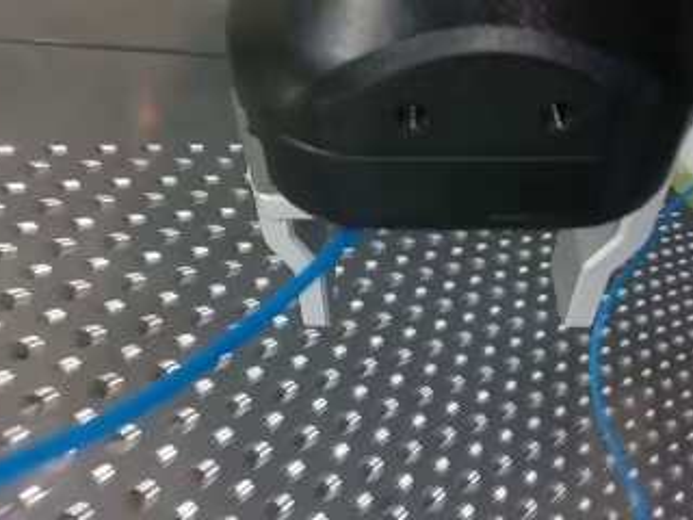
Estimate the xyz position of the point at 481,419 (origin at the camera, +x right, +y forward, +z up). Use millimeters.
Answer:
(60, 288, -71)

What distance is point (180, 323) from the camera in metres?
0.255

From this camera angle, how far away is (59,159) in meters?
0.282

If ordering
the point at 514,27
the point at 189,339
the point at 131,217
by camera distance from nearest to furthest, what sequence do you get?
the point at 514,27 < the point at 189,339 < the point at 131,217

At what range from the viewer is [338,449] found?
0.249m

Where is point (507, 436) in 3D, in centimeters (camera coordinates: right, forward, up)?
(7.2, 28.8, -7.9)

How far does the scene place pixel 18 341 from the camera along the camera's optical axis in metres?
0.227

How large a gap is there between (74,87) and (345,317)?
16.1 centimetres

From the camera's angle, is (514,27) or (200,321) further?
(200,321)

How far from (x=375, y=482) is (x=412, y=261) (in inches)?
4.81

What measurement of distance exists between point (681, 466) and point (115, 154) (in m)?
0.310

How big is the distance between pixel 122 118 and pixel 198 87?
0.050m

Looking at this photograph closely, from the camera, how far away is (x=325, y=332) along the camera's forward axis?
28.2cm

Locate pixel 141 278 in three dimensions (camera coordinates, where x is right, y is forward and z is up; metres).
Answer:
(-0.078, 0.260, -0.007)

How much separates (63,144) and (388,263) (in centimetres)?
15.2

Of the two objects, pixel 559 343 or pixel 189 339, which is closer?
pixel 189 339

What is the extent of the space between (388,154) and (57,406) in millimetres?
178

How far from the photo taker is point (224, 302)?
270 mm

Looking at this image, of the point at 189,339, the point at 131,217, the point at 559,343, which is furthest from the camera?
the point at 559,343

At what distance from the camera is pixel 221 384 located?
9.71 inches

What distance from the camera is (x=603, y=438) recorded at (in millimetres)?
310

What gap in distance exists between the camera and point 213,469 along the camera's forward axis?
0.225 m

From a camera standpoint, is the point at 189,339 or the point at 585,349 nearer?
the point at 189,339
